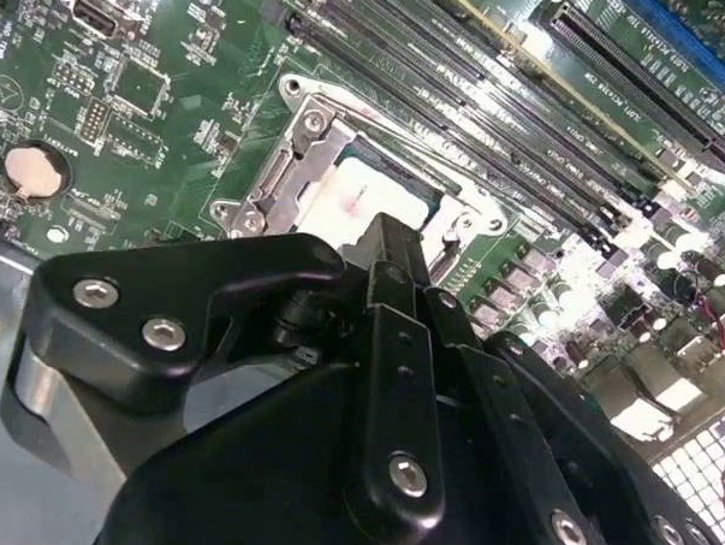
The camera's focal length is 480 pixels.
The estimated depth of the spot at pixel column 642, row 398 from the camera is twenty centimetres.
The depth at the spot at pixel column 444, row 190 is nineteen centimetres.
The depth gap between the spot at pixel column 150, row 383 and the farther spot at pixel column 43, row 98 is ten centimetres.
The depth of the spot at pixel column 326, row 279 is eleven centimetres.
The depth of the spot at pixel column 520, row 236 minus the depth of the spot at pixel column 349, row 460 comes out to thirteen centimetres.
